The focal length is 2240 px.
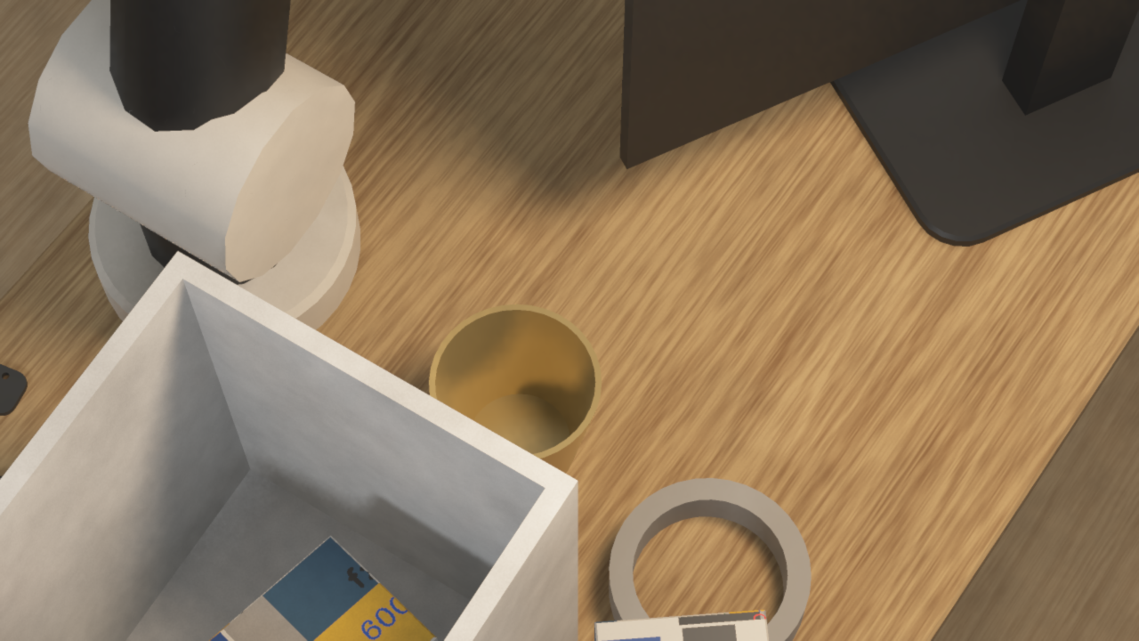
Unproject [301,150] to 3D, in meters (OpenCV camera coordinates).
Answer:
(-0.128, -0.081, 1.065)

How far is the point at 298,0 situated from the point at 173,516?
0.338 metres

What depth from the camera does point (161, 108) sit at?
102.5 cm

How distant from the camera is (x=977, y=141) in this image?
3.997 feet

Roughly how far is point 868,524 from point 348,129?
1.076ft

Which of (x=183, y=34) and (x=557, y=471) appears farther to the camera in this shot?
(x=183, y=34)

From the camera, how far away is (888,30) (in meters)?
1.123

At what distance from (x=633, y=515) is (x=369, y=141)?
26.9 cm

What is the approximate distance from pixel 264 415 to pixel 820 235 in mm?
331

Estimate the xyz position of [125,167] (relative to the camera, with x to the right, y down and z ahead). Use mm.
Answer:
(-207, -71, 1048)

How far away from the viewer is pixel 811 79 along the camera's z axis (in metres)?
1.131

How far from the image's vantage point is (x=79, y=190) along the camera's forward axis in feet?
7.459

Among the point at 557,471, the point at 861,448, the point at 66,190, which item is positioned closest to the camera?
the point at 557,471

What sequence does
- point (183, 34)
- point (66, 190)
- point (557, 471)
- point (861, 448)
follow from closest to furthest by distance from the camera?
point (557, 471), point (183, 34), point (861, 448), point (66, 190)

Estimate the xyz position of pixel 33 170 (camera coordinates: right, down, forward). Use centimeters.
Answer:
(-54.6, -15.3, 228.4)

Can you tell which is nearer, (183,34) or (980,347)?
(183,34)

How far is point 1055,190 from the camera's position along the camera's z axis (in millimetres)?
1205

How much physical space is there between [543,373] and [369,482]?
5.29 inches

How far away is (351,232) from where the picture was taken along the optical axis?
1.170m

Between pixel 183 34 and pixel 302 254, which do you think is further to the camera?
pixel 302 254

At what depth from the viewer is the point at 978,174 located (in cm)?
120.9

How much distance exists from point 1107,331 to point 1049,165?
0.098 metres

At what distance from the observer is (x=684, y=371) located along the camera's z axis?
1.171 meters
